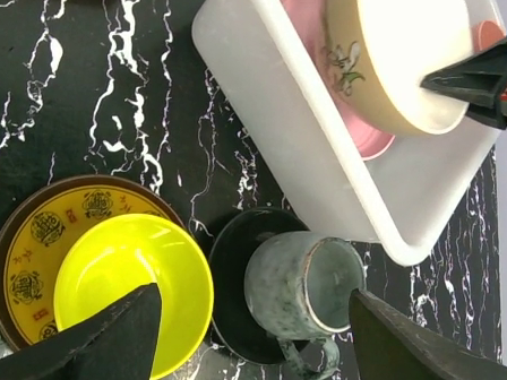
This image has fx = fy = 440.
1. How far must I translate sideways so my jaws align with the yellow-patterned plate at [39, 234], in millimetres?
It's 154 millimetres left.
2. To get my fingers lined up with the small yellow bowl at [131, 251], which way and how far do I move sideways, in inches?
3.8 inches left, more or less.
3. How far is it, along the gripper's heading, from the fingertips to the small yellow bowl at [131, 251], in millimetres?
Something like 125 millimetres.
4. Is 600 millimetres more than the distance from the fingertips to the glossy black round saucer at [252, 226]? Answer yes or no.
yes
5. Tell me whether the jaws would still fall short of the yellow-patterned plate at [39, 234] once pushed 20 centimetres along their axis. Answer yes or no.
no
